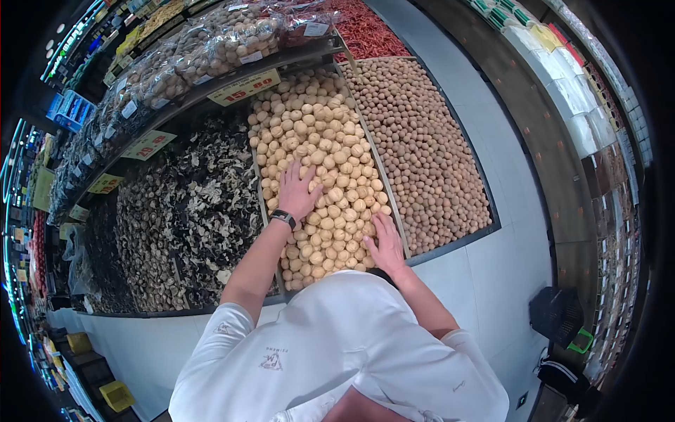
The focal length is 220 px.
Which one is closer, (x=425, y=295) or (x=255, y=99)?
(x=425, y=295)

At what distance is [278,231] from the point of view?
49.3 cm

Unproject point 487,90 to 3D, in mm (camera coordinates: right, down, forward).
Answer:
(1621, -1285, 1475)

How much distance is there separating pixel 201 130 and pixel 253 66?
34.5 centimetres

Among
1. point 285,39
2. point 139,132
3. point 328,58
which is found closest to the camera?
point 285,39

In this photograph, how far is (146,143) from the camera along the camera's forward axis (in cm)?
53.3

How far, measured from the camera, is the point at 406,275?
0.503 metres

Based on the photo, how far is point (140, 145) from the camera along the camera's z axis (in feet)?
1.713

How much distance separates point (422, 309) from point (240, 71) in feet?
2.573

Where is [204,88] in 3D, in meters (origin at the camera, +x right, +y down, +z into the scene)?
(-0.355, -0.367, 0.463)

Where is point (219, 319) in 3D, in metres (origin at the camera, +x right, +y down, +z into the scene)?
(-0.176, 0.166, 0.288)

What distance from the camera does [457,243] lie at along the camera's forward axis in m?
0.631

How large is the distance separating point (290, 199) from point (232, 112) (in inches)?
19.73

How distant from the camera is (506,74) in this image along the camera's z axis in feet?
4.036

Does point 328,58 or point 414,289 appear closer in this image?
point 414,289

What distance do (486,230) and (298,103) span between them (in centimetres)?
76.7

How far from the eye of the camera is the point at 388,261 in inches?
20.86

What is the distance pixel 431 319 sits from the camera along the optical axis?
415 mm

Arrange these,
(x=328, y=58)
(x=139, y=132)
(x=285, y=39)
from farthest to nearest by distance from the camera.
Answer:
(x=328, y=58)
(x=139, y=132)
(x=285, y=39)

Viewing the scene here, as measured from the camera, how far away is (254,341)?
0.820 feet

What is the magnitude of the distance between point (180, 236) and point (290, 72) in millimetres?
720

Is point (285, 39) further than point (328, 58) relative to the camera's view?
No

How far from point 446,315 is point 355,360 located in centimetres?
31.7
